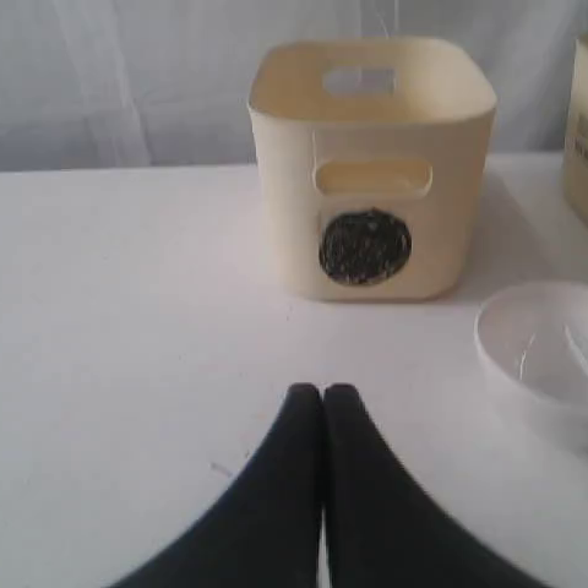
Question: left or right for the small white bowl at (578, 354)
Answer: I'm going with right.

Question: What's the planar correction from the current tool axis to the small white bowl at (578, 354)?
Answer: To line the gripper up with the small white bowl at (578, 354) in its own frame, it should move 16.9 cm right and 12.0 cm down.

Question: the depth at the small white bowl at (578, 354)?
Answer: The small white bowl at (578, 354) sits about 39.4 cm away.

